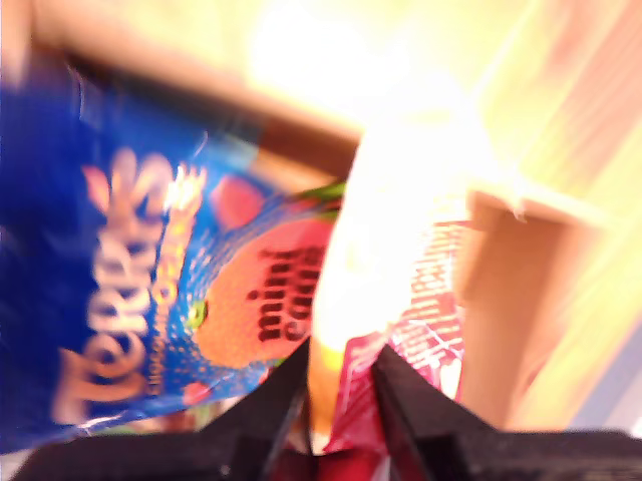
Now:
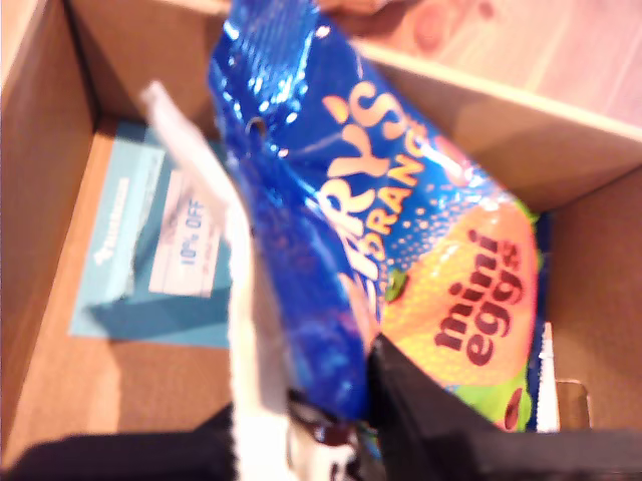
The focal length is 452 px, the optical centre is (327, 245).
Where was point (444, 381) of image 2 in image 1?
[402, 325]
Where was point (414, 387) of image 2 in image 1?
on the gripper
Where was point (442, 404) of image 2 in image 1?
on the gripper
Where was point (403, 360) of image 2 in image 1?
on the gripper
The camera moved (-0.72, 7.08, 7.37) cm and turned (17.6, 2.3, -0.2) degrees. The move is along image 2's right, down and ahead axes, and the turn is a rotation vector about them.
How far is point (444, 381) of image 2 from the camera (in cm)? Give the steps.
In image 1: (402, 325)
Lens distortion: small
With the camera's turn undone = (402, 325) rotated by (-17.6, -2.3, 0.2) degrees = (390, 481)
Disparity in y = 481 - 381 = 100 px
Pixels from centre = 481 - 245 = 236 px
Depth = (focal length * move down - pixels from centre * move ahead) / disparity = (452 * 7.08 - 236 * 7.37) / 100 = (3200.16 - 1739.32) / 100 = 1460.84 / 100 = 14.6 cm
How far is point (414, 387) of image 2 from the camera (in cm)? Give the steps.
In image 1: it moves with the camera, so can't triangulate
Depth: about 9.4 cm
